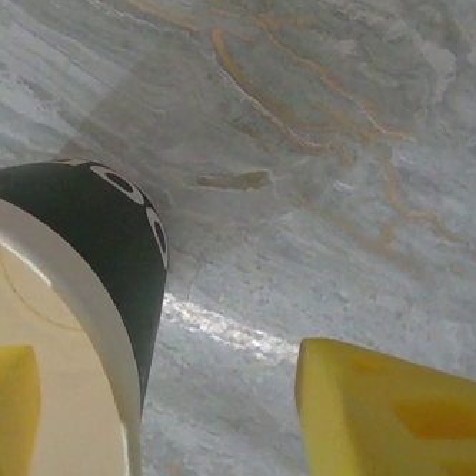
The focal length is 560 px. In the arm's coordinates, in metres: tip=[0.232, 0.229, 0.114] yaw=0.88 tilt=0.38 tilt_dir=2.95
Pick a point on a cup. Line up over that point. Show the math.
Cup: at (77, 229)
Where the gripper would land: (221, 229)
Error right in the image: about -0.022 m
Error up in the image: about 0.018 m
Image right, in the arm's axes = (cos(yaw), sin(yaw)) = (cos(0.88), sin(0.88)) = (0.637, 0.771)
Image up, in the arm's axes = (-sin(yaw), cos(yaw)) = (-0.771, 0.637)
Move = error right * image right + error up * image up = -0.022 * (0.637, 0.771) + 0.018 * (-0.771, 0.637) = (-0.028, -0.005) m
Target = tip + move = (0.232, 0.229) + (-0.028, -0.005) = (0.204, 0.224) m
Distance to move = sqrt((-0.028)^2 + (-0.005)^2) = 0.028 m
Lined up before the move (within 0.02 m)? 0.028 >= 0.02, so no
